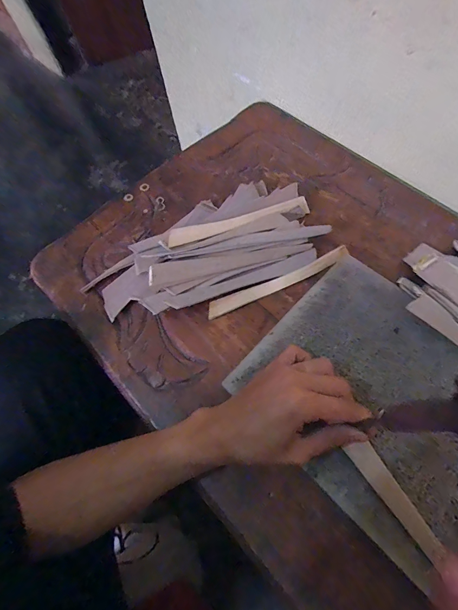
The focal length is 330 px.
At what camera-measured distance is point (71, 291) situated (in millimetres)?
409

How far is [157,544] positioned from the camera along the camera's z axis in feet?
1.755

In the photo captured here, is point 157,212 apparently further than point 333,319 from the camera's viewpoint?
Yes

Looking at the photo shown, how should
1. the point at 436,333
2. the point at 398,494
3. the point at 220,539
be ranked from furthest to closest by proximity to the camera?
the point at 220,539 → the point at 436,333 → the point at 398,494

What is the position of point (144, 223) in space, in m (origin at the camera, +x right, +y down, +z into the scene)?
(-0.114, -0.112, 0.442)

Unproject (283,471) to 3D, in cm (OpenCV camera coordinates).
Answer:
(5.1, 15.5, 31.0)

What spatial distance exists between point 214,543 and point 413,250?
62.3 centimetres

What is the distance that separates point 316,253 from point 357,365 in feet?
0.466

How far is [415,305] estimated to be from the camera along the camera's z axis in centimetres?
32.8

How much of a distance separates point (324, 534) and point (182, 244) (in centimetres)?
32.7

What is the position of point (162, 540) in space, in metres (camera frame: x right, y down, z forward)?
(-0.106, 0.377, 0.539)

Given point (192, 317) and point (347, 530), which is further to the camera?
point (192, 317)

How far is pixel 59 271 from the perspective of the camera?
0.425 meters

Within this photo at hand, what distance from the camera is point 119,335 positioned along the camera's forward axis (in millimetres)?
380

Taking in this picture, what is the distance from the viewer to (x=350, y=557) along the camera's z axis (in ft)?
0.936

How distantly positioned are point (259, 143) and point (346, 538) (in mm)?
502

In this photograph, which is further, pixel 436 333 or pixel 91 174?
pixel 91 174

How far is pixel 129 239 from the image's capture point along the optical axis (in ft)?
1.417

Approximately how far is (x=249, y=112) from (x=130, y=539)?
0.735 metres

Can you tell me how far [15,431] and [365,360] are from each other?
2.846 ft

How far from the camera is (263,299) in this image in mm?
384

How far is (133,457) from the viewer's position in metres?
0.291

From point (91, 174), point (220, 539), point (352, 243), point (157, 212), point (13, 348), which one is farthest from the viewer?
point (91, 174)
